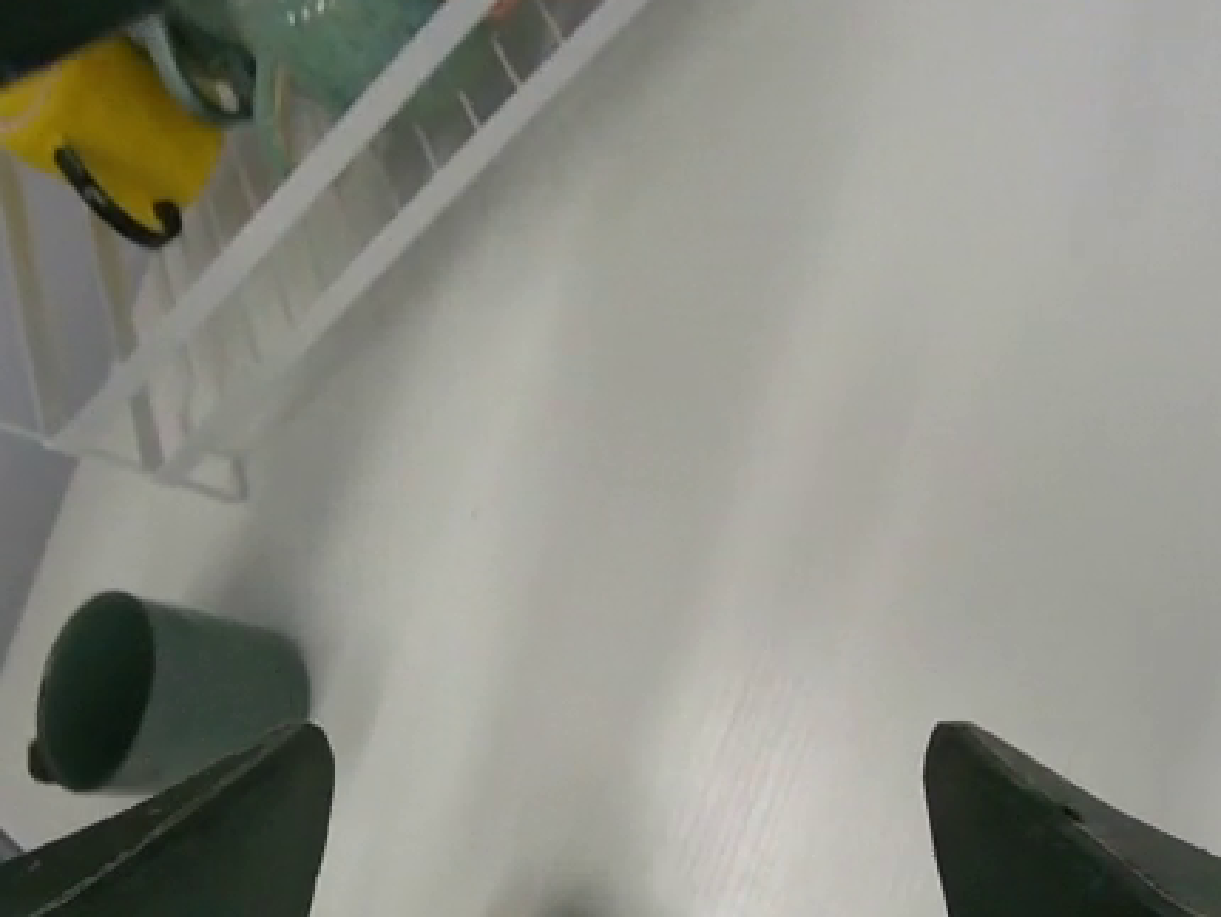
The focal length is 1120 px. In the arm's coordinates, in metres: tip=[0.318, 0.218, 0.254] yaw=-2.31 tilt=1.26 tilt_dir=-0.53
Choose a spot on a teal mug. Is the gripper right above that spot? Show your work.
Teal mug: pixel (157, 688)
Spot straight below the gripper: (1061, 863)
Offset right in the picture ~ -0.335 m
Offset up in the picture ~ 0.079 m
Picture right, in the arm's axes = (cos(yaw), sin(yaw)) = (cos(-2.31), sin(-2.31)) = (-0.674, -0.739)
Picture up, in the arm's axes = (-sin(yaw), cos(yaw)) = (0.739, -0.674)
Move = offset right * picture right + offset up * picture up = -0.335 * (-0.674, -0.739) + 0.079 * (0.739, -0.674) = (0.284, 0.194) m
New position = tip + move = (0.318, 0.218) + (0.284, 0.194) = (0.602, 0.412) m
Length of the move = sqrt(0.284**2 + 0.194**2) = 0.344 m
Lined up (within 0.02 m)? 0.344 >= 0.02, so no
